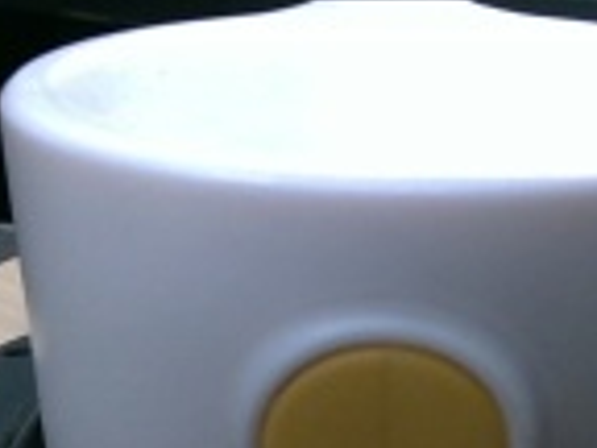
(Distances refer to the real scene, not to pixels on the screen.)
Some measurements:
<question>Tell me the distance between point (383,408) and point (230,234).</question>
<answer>0.5 in.</answer>
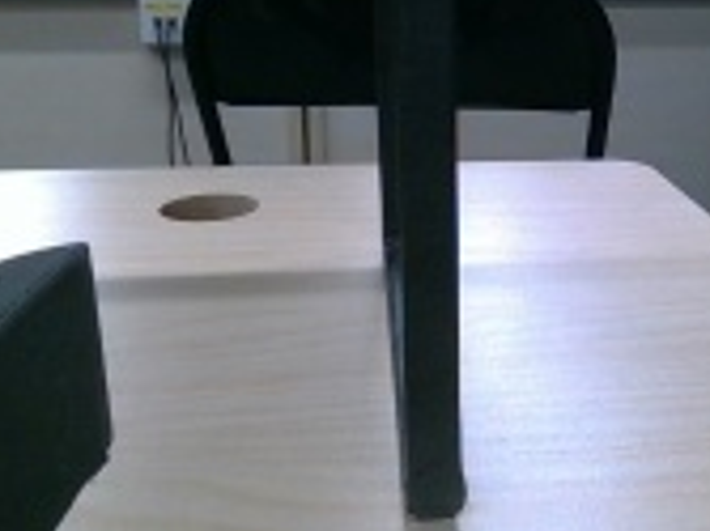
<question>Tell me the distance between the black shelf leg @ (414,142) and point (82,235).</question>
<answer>11.5 in.</answer>
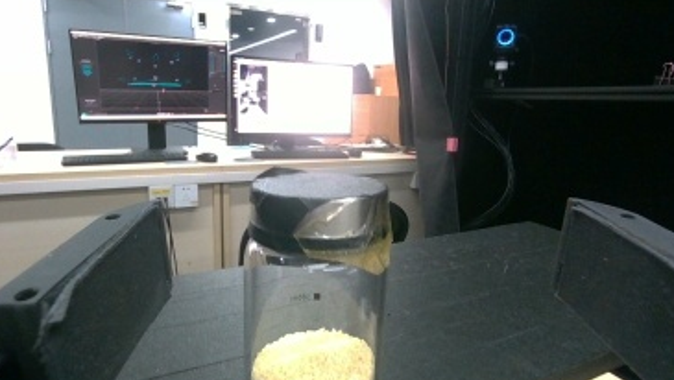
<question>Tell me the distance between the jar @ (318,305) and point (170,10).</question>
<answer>180.3 in.</answer>
